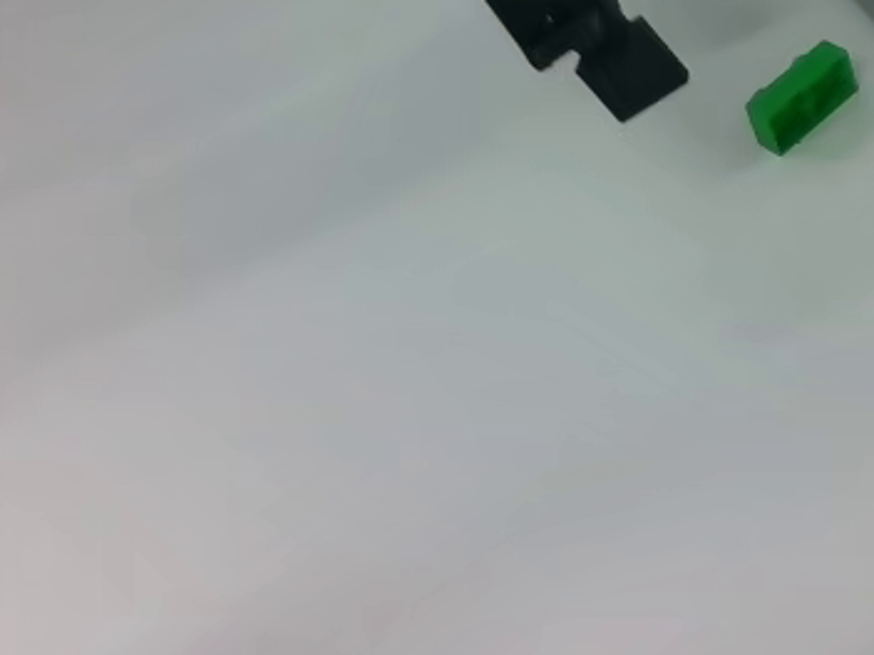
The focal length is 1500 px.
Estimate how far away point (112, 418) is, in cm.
42.9
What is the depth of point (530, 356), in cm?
39.3
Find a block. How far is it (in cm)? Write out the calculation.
Pixel: (800, 100)
Endpoints: (756, 136), (848, 56)
Span in pixels = sqrt((848 - 756)**2 + (136 - 56)**2) = 122 px
Actual span ~ 3.4 cm
Distance = focal length * actual span / span in pixels = 1500 * 3.4 / 122 = 41.8 cm
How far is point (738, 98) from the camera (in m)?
0.44
